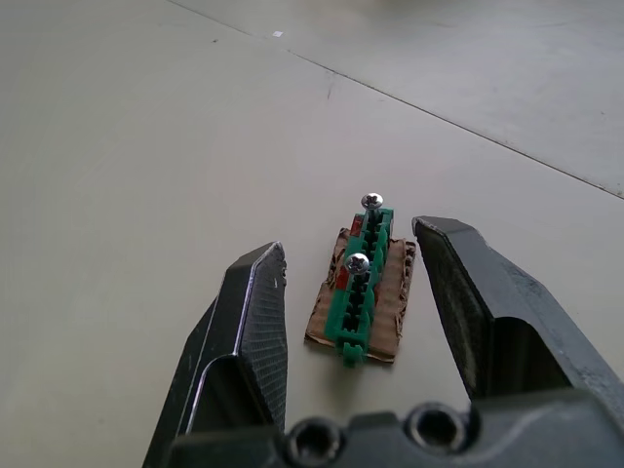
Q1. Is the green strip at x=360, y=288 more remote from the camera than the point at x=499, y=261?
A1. Yep.

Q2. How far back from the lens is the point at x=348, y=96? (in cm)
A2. 16.9 centimeters.

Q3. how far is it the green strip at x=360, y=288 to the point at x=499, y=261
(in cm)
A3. 3.9 centimeters.

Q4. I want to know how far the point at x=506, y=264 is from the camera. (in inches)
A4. 2.7 inches.

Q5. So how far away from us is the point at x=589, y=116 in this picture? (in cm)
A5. 15.2 centimeters.

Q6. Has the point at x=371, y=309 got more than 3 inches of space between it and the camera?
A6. Yep.

